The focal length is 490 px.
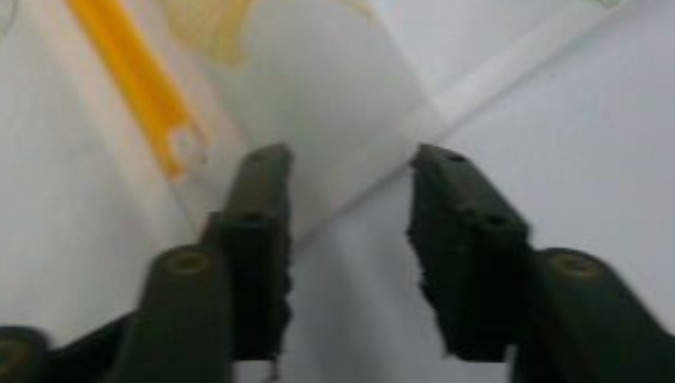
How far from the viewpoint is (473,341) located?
0.080 m

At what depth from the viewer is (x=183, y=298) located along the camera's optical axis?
0.063m

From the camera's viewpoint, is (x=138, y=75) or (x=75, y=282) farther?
(x=138, y=75)

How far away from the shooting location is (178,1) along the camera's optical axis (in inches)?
5.07

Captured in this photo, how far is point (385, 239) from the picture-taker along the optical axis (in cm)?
12.7

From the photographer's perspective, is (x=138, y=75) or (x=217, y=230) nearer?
(x=217, y=230)

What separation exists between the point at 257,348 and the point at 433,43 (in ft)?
0.353

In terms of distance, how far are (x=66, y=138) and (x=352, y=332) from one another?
89 mm

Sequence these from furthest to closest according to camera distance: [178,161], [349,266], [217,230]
[349,266] > [178,161] > [217,230]

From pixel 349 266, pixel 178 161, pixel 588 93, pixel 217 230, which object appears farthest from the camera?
pixel 588 93

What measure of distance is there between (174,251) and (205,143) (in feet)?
0.138

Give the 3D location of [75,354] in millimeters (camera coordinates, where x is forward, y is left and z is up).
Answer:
(62, 34, -21)

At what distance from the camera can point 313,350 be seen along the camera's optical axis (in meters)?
0.130

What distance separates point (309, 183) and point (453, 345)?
52 mm

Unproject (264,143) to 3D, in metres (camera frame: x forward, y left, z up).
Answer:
(0.118, 0.018, 0.012)

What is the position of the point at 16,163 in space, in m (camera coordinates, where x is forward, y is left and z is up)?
(0.114, 0.078, 0.007)

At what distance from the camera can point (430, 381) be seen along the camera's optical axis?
0.452 ft

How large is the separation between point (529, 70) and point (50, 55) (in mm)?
140

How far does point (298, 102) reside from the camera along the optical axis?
13.5cm

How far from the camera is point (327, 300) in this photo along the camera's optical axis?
13.2cm

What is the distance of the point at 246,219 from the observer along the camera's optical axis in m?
0.076

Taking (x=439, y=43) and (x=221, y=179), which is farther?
(x=439, y=43)

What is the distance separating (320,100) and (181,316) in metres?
0.089
